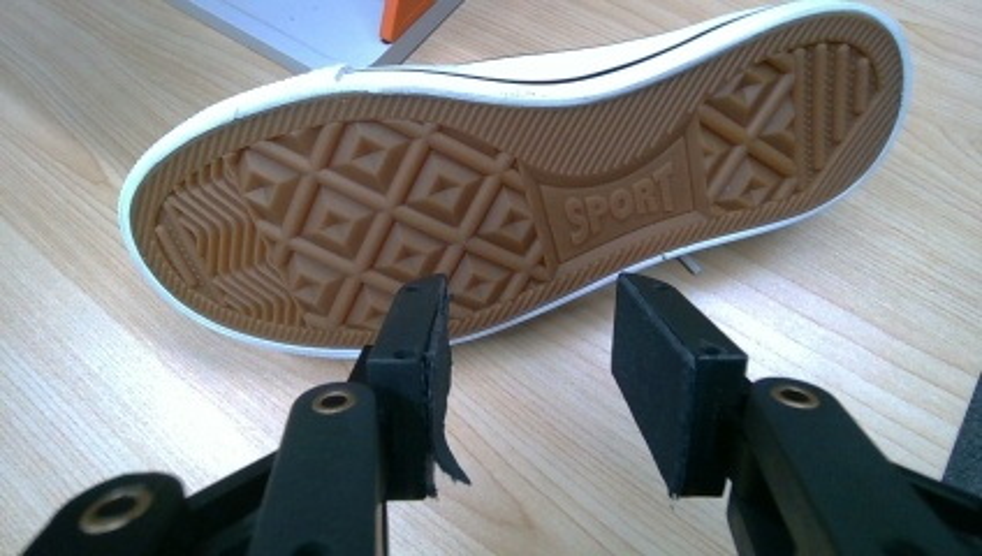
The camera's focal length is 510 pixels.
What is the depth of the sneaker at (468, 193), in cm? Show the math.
Actual size ≈ 24.9 cm
Edge pixels: (126, 242), (894, 134)
Apparent size = √((894 − 126)² + (242 − 134)²) = 776 px
Depth = focal length × actual size ÷ apparent size = 510 × 24.9 ÷ 776 = 16.4 cm
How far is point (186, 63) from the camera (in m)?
0.25
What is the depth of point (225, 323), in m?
0.17
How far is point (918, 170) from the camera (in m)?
0.21
